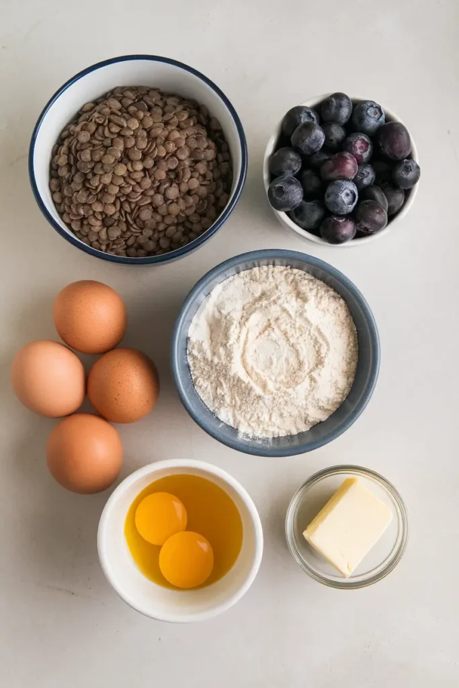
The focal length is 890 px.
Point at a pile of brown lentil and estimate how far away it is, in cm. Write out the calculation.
Pixel: (140, 173)
Endpoints: (51, 191), (228, 153)
Size in the image = √((228 - 51)² + (191 - 153)²) = 181 px
Physical size ≈ 10.5 cm
Depth = focal length · physical size / size in the image = 890 · 10.5 / 181 = 51.6 cm
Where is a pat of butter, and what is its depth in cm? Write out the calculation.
Pixel: (348, 525)
Endpoints: (328, 561), (369, 490)
Size in the image = √((369 - 328)² + (561 - 490)²) = 82 px
Physical size ≈ 4.7 cm
Depth = focal length · physical size / size in the image = 890 · 4.7 / 82 = 51.0 cm
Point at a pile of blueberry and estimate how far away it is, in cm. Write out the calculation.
Pixel: (341, 168)
Endpoints: (267, 196), (410, 144)
Size in the image = √((410 - 267)² + (196 - 144)²) = 152 px
Physical size ≈ 8.6 cm
Depth = focal length · physical size / size in the image = 890 · 8.6 / 152 = 50.4 cm
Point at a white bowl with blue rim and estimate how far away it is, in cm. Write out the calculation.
Pixel: (101, 86)
Endpoints: (29, 152), (237, 115)
Size in the image = √((237 - 29)² + (152 - 115)²) = 211 px
Physical size ≈ 12.3 cm
Depth = focal length · physical size / size in the image = 890 · 12.3 / 211 = 51.9 cm
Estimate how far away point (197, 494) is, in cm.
53.1
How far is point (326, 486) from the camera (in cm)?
54.1
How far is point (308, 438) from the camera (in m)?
0.505
